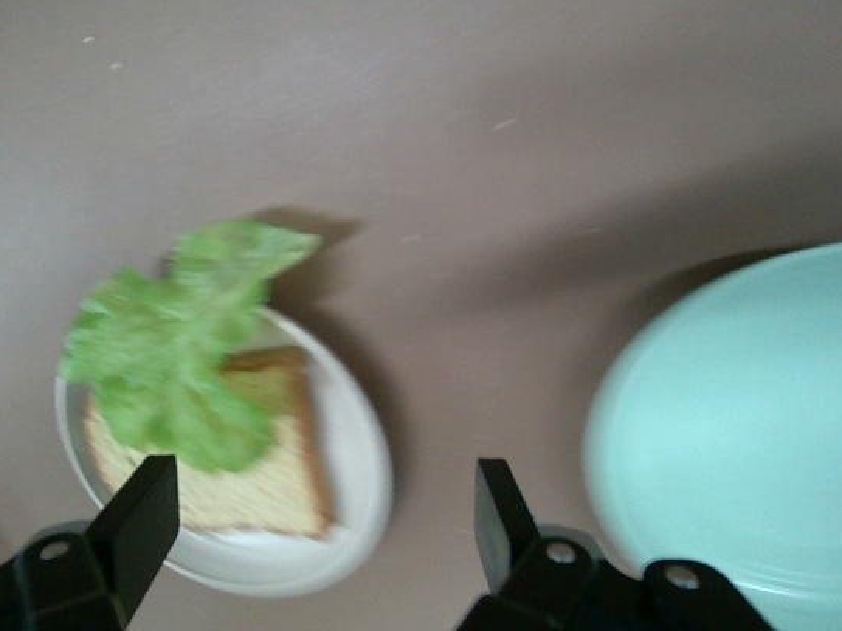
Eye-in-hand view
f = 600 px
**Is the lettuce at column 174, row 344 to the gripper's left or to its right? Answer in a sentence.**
To bring the tool in line with the lettuce at column 174, row 344, nudge it left.

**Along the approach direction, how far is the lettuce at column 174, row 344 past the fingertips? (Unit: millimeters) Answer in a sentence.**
To be level with the lettuce at column 174, row 344, the gripper must still advance 128 mm.

